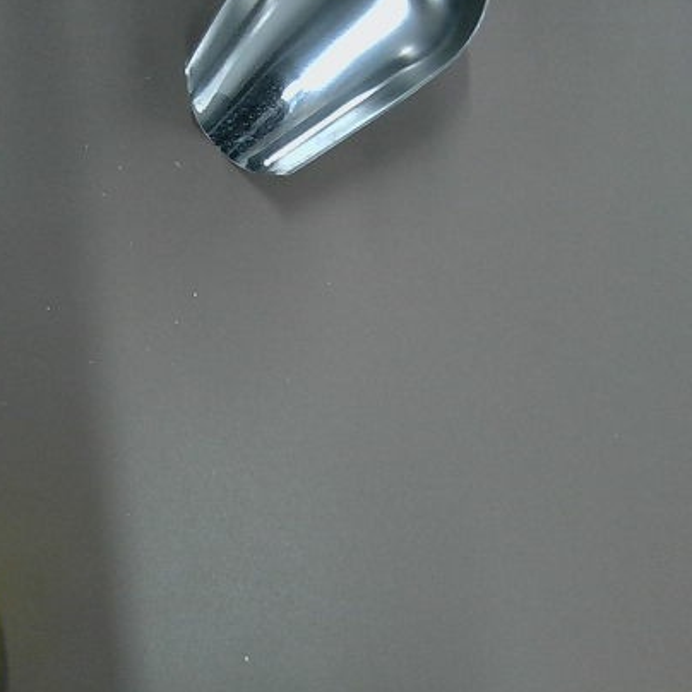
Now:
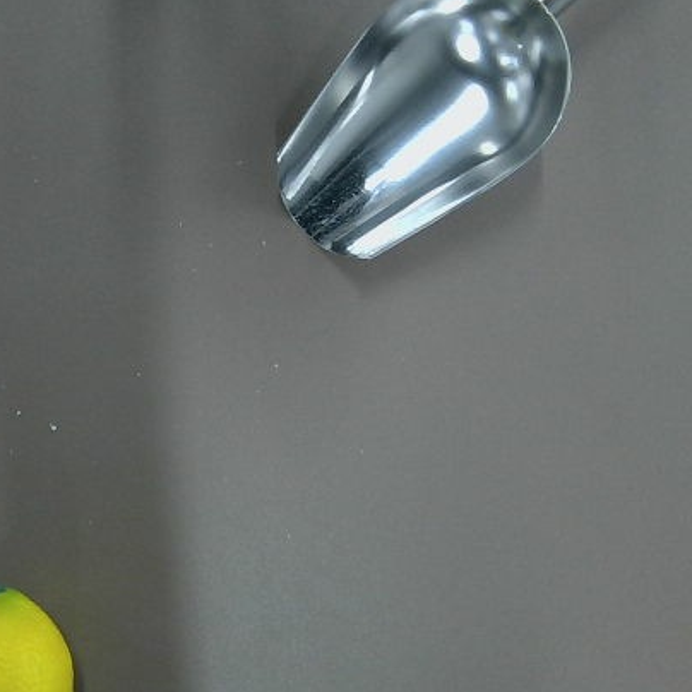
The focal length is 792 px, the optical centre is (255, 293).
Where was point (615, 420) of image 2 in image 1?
[548, 338]
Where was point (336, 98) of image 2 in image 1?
[246, 2]
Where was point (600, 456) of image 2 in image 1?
[533, 376]
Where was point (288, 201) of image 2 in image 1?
[200, 116]
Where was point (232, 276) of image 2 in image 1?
[144, 200]
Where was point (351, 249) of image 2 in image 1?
[269, 165]
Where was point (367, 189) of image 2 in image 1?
[284, 101]
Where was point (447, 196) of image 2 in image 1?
[369, 105]
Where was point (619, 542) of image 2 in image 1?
[553, 462]
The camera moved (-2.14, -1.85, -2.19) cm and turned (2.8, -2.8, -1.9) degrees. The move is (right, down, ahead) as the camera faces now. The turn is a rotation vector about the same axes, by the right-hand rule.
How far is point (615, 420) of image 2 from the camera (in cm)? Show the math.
In image 1: (548, 338)
Lens distortion: small
Corrected for the turn = (548, 338) rotated by (-2.8, 2.8, 1.9) degrees = (592, 389)
Shift in y = 389 - 420 = -31 px
Pixels from centre = 389 - 293 = 96 px
Depth = (focal length · move down - pixels from centre · move ahead) / shift = (792 · (-1.85) - 96 · (-2.19)) / (-31) = (-1465.2 - (-210.24)) / (-31) = -1254.96 / (-31) = 40.5 cm
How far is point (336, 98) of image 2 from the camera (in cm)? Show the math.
In image 1: (246, 2)
Lens distortion: small
Corrected for the turn = (246, 2) rotated by (-2.8, 2.8, 1.9) degrees = (293, 45)
Shift in y = 45 - 98 = -53 px
Pixels from centre = 45 - 293 = -248 px
Depth = (focal length · move down - pixels from centre · move ahead) / shift = (792 · (-1.85) - (-248) · (-2.19)) / (-53) = (-1465.2 - 543.12) / (-53) = -2008.32 / (-53) = 37.9 cm
